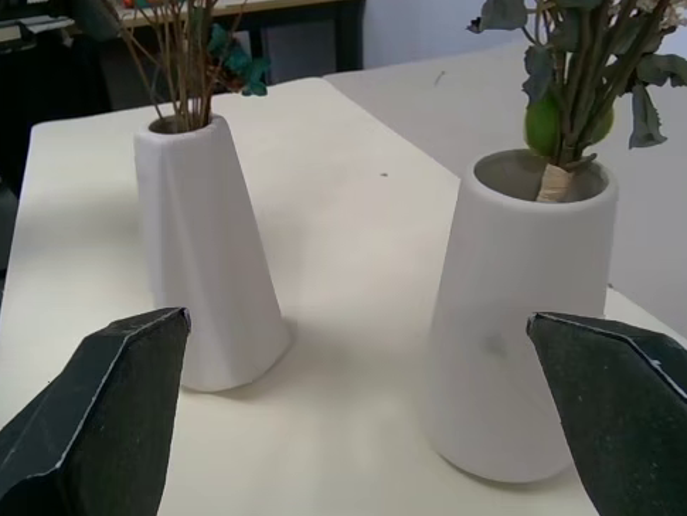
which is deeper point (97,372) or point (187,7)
Point (187,7).
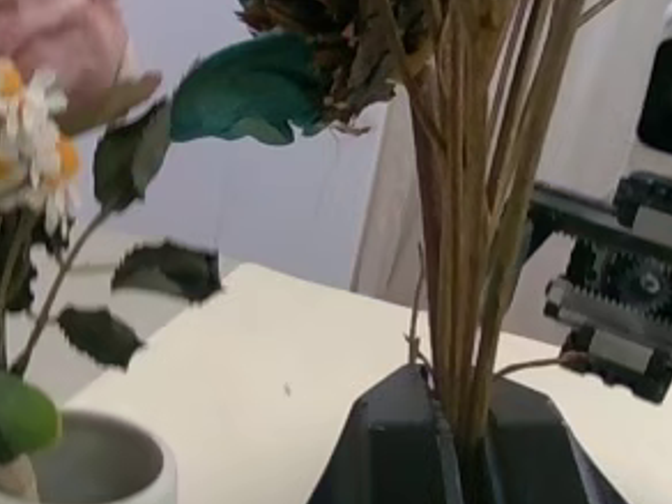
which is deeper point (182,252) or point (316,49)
Point (182,252).
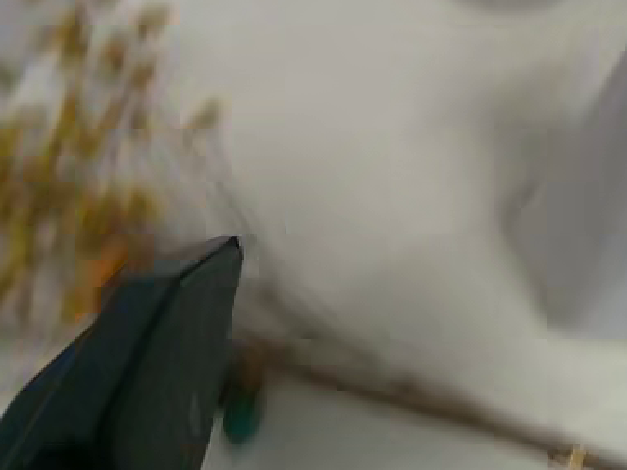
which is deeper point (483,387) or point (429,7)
Point (429,7).
